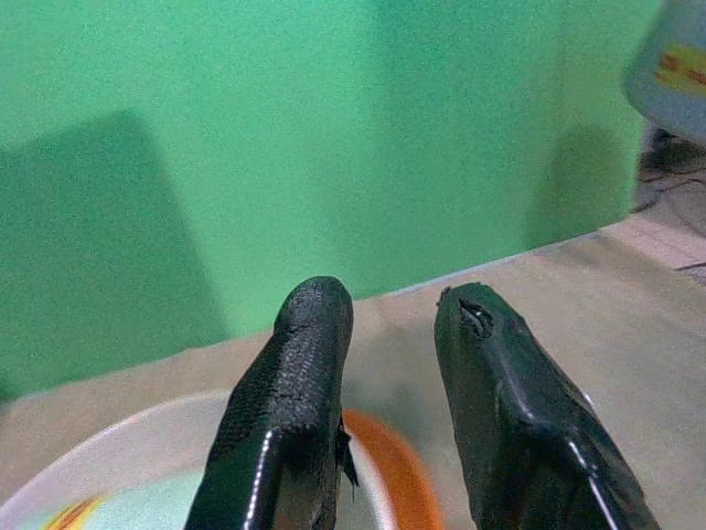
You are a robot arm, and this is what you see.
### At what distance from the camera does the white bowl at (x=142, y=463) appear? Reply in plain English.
The camera sees the white bowl at (x=142, y=463) at a depth of 23.0 centimeters.

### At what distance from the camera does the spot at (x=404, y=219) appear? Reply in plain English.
The camera sees the spot at (x=404, y=219) at a depth of 37.3 centimeters.

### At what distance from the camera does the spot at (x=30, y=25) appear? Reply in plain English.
The camera sees the spot at (x=30, y=25) at a depth of 26.0 centimeters.

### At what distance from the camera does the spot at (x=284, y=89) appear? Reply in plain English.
The camera sees the spot at (x=284, y=89) at a depth of 30.6 centimeters.

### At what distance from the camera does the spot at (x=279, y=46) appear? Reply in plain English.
The camera sees the spot at (x=279, y=46) at a depth of 29.3 centimeters.

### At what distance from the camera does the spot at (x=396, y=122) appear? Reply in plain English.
The camera sees the spot at (x=396, y=122) at a depth of 33.3 centimeters.

